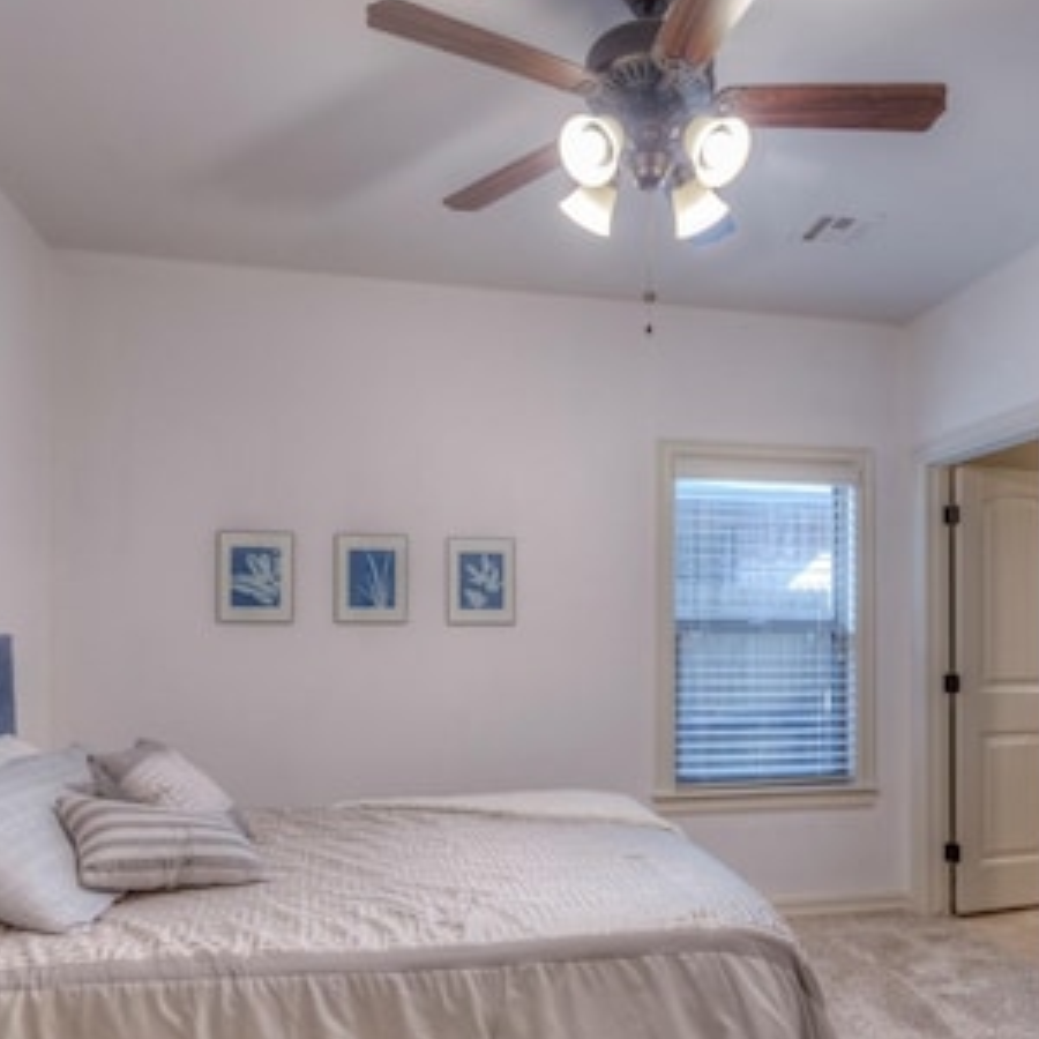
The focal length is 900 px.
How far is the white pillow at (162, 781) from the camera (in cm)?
243.0
